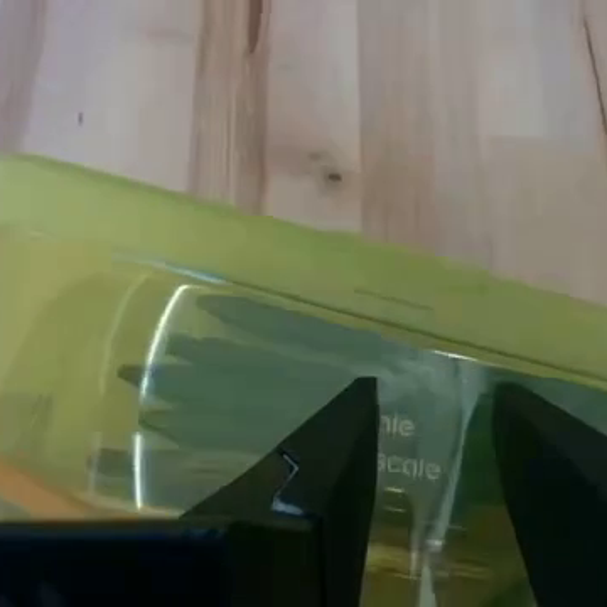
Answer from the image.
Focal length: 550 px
Operator: Distance of the lid from the lens?
(a) 35.1 cm
(b) 11.6 cm
(c) 61.0 cm
(d) 20.2 cm
Robot: b
Operator: Tell me the sideways distance I'd have to cover to line up with the lid.
(a) 7.0 cm left
(b) 7.0 cm right
Robot: a
Operator: Determine, in the wrist camera frame, whether the TCP must shift up or down to point straight at the lid.
(a) down
(b) up
Robot: b
